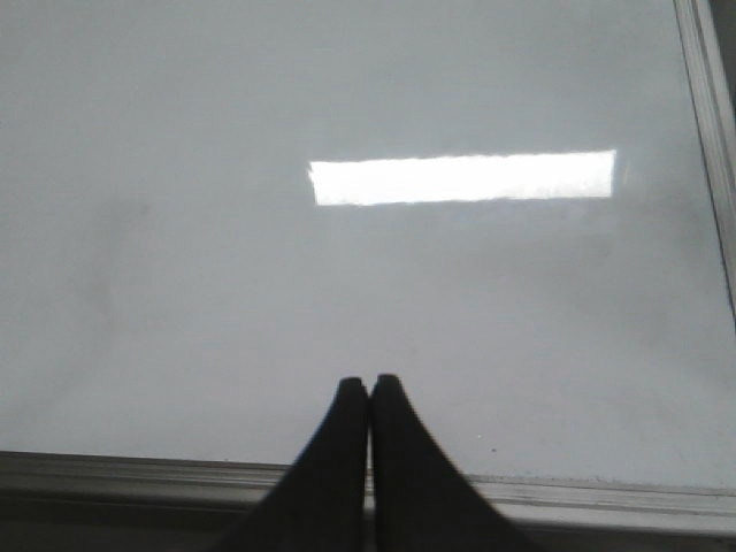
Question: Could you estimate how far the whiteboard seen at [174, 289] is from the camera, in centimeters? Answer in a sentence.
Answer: The camera is separated from the whiteboard seen at [174, 289] by 31.2 cm.

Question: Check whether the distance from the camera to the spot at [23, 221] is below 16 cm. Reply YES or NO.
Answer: NO.

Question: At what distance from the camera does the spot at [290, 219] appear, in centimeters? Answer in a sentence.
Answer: Along the camera's viewing axis, the spot at [290, 219] is 31.9 cm out.

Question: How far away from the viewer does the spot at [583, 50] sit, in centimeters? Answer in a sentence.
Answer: The spot at [583, 50] lies at roughly 33.2 cm from the camera.

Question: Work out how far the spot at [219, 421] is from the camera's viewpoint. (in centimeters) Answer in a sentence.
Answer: Judging by eye, the spot at [219, 421] is 28.5 cm from the camera.

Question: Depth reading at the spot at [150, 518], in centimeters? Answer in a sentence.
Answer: The camera is separated from the spot at [150, 518] by 29.0 cm.

